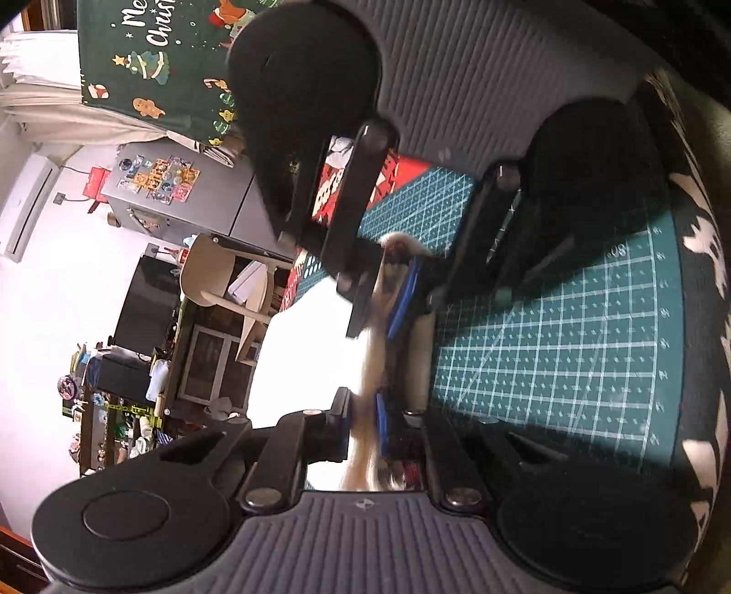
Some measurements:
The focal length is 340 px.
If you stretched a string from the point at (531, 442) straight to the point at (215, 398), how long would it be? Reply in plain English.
Measured in 3D, the distance from the point at (531, 442) to the point at (215, 398) is 2084 millimeters.
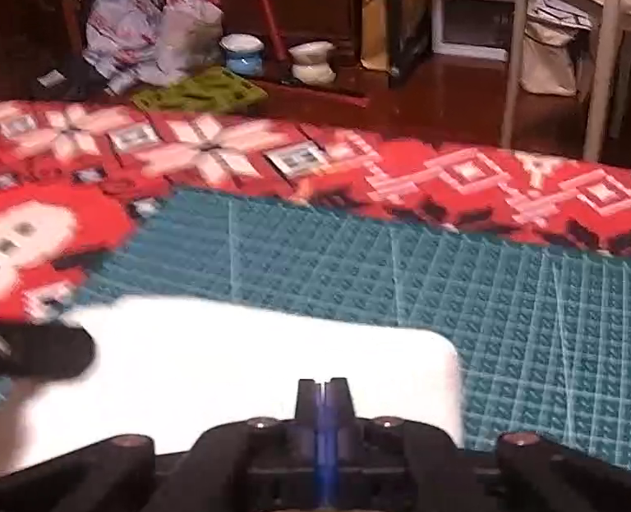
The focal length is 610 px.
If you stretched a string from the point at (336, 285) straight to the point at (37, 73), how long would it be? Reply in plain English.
Measured in 3D, the distance from the point at (336, 285) to the point at (37, 73) is 2195 millimeters.
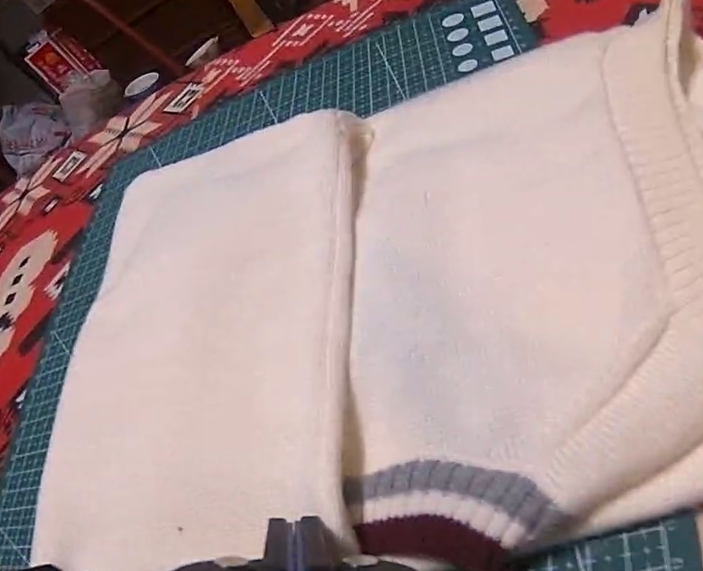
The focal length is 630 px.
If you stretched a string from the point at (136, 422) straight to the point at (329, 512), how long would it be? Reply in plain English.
Measured in 3D, the distance from the point at (136, 422) to the point at (329, 512) is 87 millimeters.
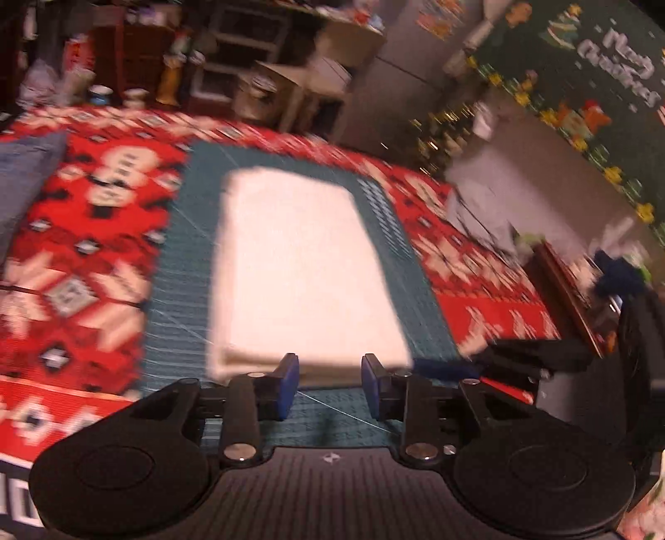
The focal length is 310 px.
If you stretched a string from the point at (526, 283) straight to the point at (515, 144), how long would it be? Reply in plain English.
Measured in 3D, the distance from the point at (526, 283) to the point at (515, 144) is 1115 millimeters.
